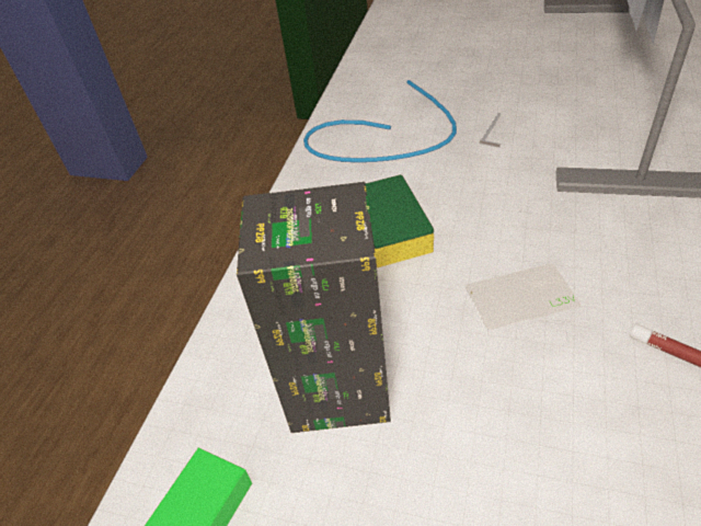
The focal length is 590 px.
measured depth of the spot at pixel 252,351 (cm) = 50.9
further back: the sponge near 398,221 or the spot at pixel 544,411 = sponge near 398,221
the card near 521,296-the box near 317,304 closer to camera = box
